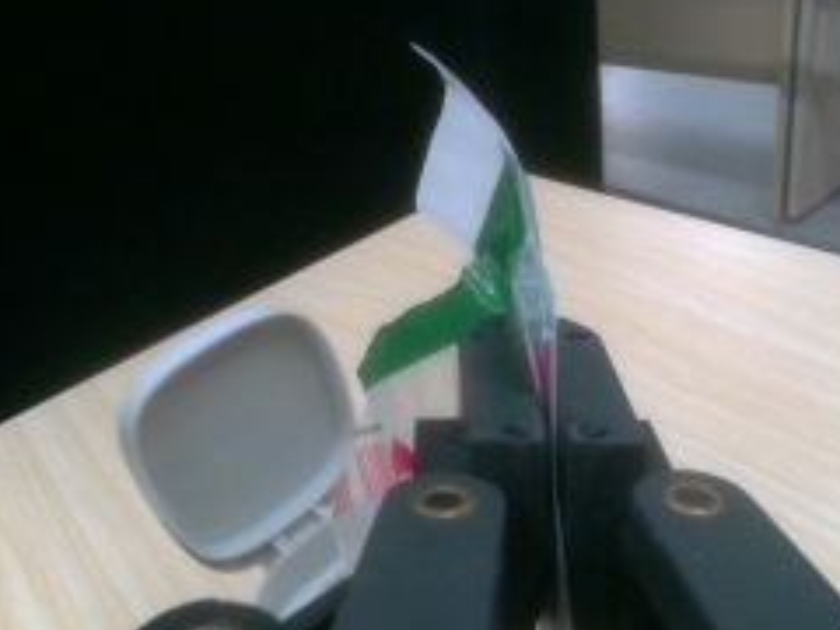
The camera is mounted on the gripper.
From the image, the width of the round white plastic lid at pixel (236, 414) is estimated at 7.2 cm.
